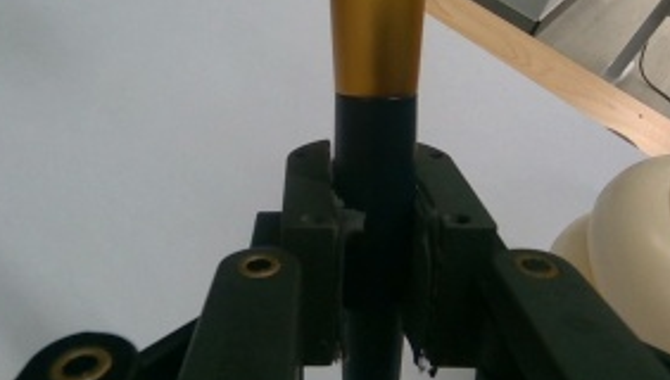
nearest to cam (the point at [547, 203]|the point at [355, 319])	The point at [355, 319].
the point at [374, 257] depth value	3.5 inches.
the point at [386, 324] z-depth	3.7 inches.
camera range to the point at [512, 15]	66.0 inches.
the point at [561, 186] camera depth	12.4 inches.
